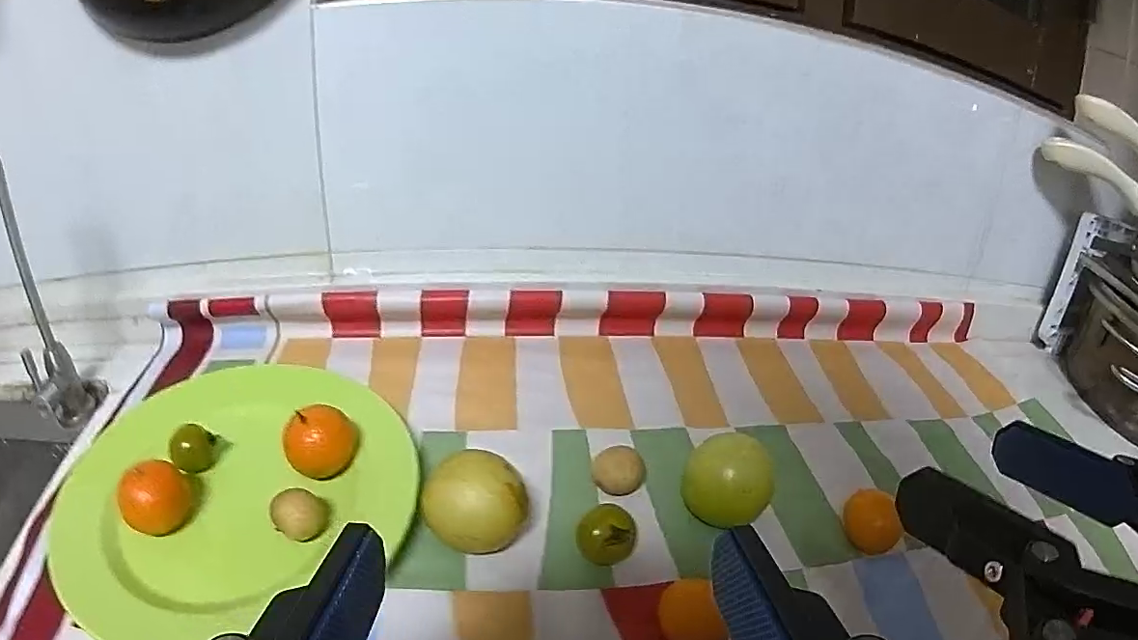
Compute the norm of the vector from the dark green fruit at pixel (605, 533) to the lime-green plate at pixel (150, 598).
That's roughly 22.8 cm.
To pick up the dark green fruit at pixel (605, 533), how wide is it across?
2.9 cm or so.
Tell me the distance between the camera and the lime-green plate.
Close to 22.8 cm.
Say the depth of the large green fruit at pixel (729, 476).
The camera is 28.7 cm from the large green fruit at pixel (729, 476).
